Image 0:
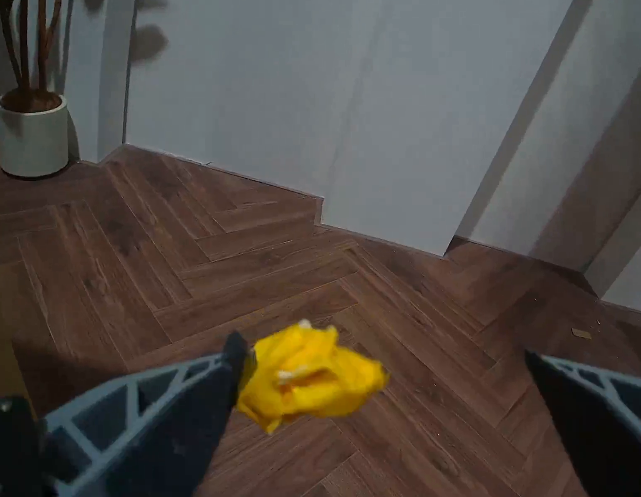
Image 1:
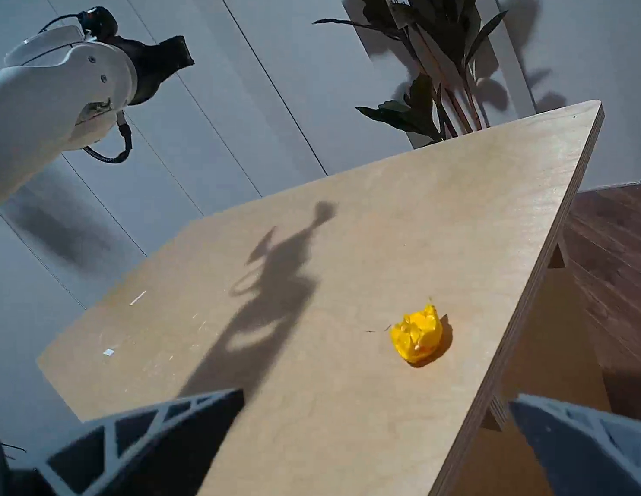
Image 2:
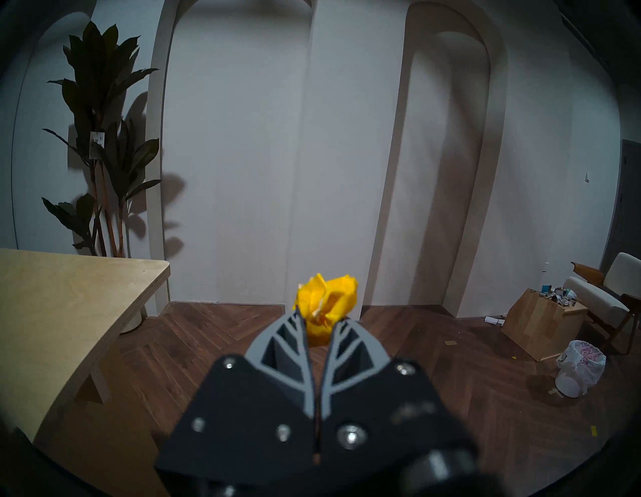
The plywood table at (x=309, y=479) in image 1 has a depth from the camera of 0.25 m.
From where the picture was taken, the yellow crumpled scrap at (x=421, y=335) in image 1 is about 0.26 m away.
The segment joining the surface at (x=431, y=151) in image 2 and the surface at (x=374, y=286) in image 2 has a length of 1.03 m.
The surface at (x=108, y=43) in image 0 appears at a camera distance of 1.23 m.
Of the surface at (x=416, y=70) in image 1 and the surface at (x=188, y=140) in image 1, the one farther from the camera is the surface at (x=188, y=140) in image 1.
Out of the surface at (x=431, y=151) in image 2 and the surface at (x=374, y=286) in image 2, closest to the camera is the surface at (x=431, y=151) in image 2.
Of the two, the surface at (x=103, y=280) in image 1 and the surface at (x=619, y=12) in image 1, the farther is the surface at (x=103, y=280) in image 1.
